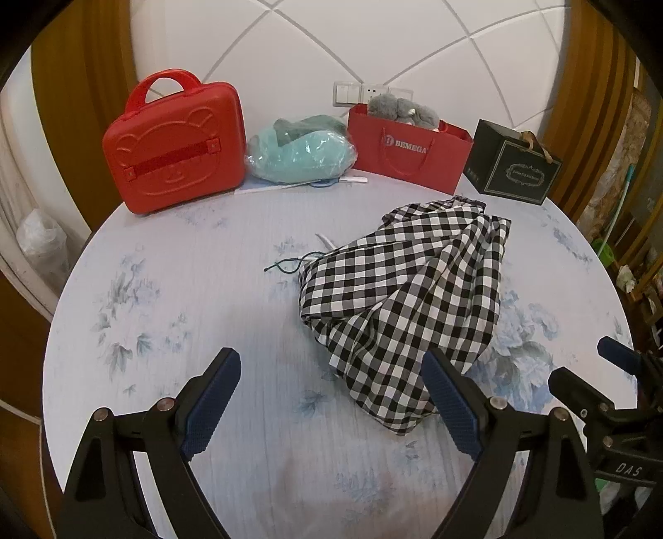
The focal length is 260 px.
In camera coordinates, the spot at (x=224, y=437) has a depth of 24.3 cm.
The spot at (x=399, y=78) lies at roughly 58.3 cm from the camera.
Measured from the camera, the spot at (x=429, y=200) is 51.7 cm away.
